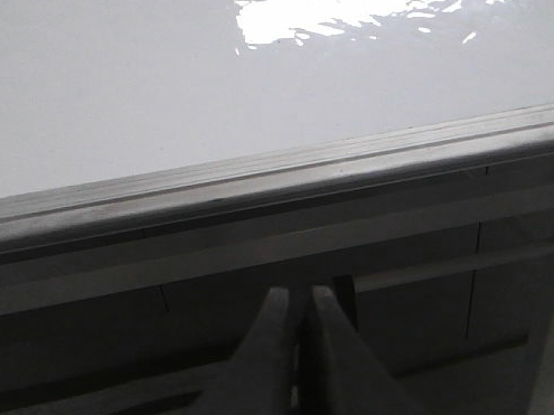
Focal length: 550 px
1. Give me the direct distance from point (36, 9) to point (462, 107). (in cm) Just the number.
19.7
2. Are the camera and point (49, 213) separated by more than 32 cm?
no
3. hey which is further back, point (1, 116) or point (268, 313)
point (1, 116)
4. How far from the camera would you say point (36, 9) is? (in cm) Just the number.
24.8
